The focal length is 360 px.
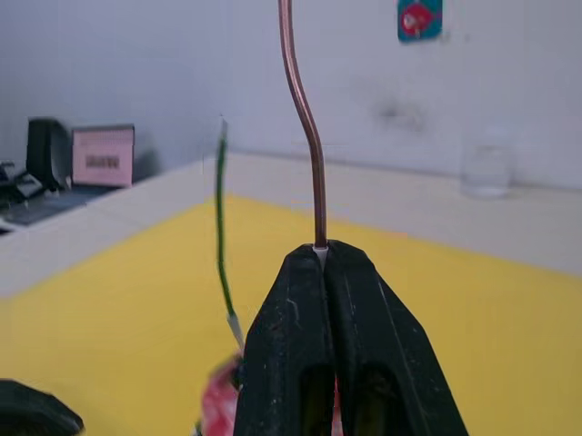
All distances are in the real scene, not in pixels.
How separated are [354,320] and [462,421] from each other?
0.072 feet

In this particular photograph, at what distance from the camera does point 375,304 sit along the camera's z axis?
0.222 feet

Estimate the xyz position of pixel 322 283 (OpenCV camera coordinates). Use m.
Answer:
(0.007, 0.014, 0.074)

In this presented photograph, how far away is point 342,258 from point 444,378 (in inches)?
1.29

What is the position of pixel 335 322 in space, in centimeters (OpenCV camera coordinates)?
(0.9, 2.0, 6.8)

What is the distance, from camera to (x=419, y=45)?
625 mm

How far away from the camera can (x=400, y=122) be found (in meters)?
0.687

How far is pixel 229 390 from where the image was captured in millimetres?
167

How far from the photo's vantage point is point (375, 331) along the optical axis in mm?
62

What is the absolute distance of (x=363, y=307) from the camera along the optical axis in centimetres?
6.7

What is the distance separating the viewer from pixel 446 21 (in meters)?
0.585

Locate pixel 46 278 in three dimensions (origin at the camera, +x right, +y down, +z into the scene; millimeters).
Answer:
(-300, 75, 437)

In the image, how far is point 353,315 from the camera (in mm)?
65

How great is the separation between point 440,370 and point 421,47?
0.684 m

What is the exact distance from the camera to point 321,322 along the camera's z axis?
0.063 m
